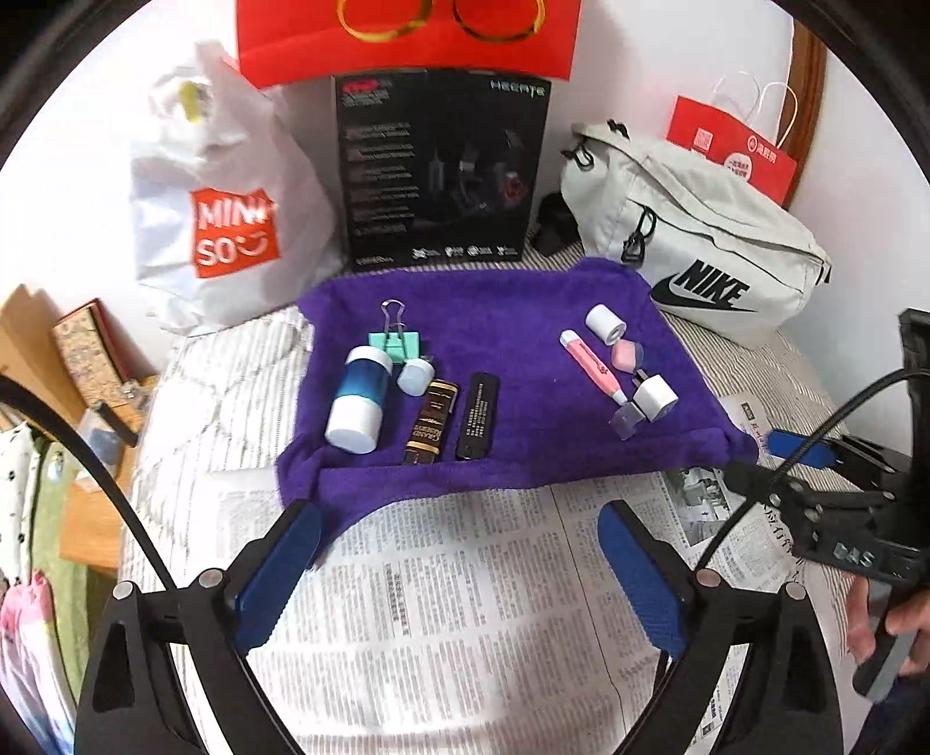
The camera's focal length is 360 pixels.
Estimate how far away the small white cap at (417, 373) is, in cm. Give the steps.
Actual size ≈ 3.0 cm
Opposite edges: (407, 394), (425, 359)
Apparent size = √((425 - 407)² + (394 - 359)²) = 39 px
Distance = focal length × actual size / apparent size = 360 × 3.0 / 39 = 27.7 cm
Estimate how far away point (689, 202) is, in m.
0.291
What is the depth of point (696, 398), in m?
0.268
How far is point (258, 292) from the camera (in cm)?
30.2
